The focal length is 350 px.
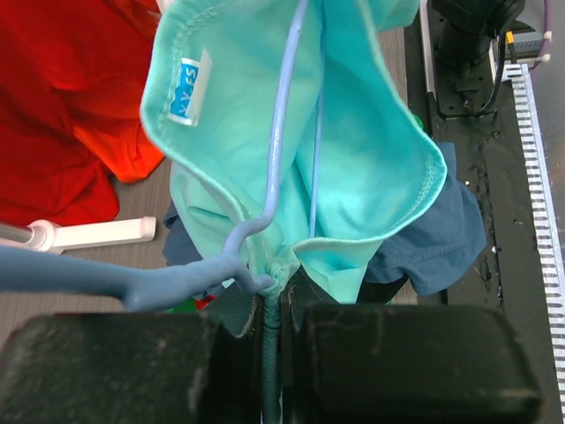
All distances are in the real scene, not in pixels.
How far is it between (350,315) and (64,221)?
1.927 ft

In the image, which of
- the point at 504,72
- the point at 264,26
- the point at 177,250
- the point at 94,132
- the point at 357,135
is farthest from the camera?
the point at 94,132

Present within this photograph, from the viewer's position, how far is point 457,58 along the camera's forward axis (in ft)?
1.474

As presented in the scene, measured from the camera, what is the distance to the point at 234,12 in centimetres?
12.7

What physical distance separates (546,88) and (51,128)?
2.177 feet

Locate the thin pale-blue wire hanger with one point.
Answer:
[275, 132]

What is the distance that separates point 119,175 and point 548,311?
566mm

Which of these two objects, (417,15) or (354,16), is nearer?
(354,16)

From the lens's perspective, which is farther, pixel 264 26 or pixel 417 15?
pixel 417 15

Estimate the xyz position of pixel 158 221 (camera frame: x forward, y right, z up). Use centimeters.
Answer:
(50.0, -18.0, -1.1)

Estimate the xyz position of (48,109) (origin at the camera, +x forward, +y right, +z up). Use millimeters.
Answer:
(441, -301, 135)

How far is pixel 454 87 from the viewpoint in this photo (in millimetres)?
457

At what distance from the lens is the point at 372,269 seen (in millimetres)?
296

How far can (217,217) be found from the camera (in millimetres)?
287

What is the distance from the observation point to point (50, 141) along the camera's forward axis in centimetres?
48.2

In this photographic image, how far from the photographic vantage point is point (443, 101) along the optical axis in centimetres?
45.6

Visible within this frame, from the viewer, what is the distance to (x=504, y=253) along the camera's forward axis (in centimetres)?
40.2

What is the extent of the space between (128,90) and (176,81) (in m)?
0.420
